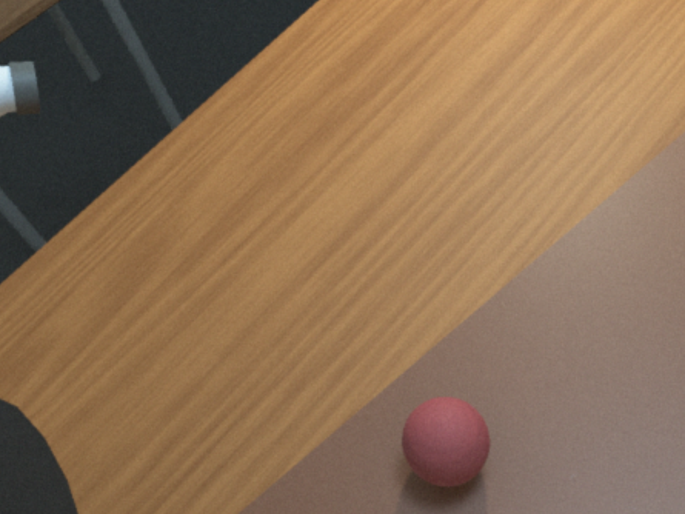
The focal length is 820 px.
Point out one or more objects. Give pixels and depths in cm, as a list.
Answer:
- ball (445,440): 37.9 cm

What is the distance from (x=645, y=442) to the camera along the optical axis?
0.398 metres

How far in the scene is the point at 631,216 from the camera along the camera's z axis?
47.7 cm

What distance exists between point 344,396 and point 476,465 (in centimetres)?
9.5

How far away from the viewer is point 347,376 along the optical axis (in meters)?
0.460

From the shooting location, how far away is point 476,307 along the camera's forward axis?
0.468 m

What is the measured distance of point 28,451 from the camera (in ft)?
1.092

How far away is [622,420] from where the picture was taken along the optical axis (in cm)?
40.7

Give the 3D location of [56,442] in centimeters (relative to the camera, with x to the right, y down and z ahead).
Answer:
(-16.6, 10.8, 47.9)

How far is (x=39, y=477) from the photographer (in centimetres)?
33.3

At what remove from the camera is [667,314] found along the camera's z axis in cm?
43.5

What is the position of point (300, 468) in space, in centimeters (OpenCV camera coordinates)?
(-2.2, 11.1, 43.2)
